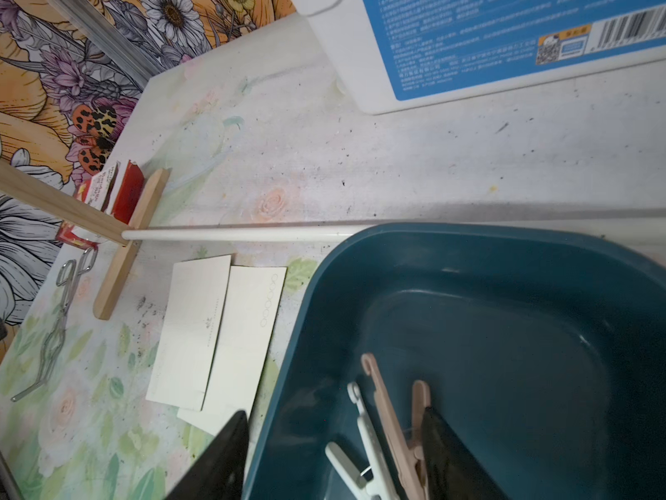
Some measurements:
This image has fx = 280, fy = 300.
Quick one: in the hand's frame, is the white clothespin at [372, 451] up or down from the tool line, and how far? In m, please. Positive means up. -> -0.081
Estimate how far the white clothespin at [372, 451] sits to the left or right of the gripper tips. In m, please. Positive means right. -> 0.023
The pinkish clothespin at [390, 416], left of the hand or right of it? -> right
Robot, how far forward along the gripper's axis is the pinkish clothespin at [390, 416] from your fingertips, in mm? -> 45
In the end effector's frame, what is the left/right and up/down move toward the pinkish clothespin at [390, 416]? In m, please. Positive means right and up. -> 0.032, -0.059
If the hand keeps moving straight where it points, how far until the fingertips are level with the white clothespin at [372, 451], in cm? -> 4.0
